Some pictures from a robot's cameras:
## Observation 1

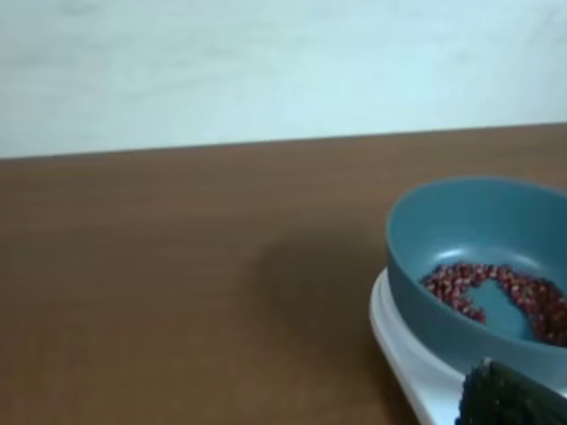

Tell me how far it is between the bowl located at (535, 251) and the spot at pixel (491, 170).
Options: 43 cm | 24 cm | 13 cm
24 cm
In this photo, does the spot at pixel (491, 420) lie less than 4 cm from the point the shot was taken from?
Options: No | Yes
No
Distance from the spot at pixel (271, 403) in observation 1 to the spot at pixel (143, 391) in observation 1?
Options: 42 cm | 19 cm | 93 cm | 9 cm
9 cm
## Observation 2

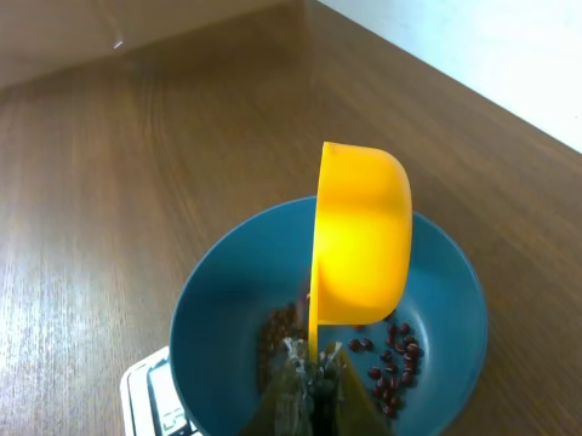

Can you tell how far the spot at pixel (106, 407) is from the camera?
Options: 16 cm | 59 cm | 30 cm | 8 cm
30 cm
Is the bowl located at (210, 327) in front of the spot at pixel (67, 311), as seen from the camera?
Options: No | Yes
Yes
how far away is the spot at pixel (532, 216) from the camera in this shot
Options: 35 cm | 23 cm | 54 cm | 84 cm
35 cm
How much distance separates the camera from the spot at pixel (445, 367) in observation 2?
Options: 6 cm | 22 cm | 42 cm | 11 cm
22 cm
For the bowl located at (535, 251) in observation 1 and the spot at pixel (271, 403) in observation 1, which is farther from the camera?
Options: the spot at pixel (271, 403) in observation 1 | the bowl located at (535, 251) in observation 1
the bowl located at (535, 251) in observation 1
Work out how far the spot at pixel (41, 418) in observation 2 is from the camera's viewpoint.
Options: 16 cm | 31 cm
31 cm
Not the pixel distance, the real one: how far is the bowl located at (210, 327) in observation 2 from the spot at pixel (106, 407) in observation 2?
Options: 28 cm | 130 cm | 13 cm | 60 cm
13 cm
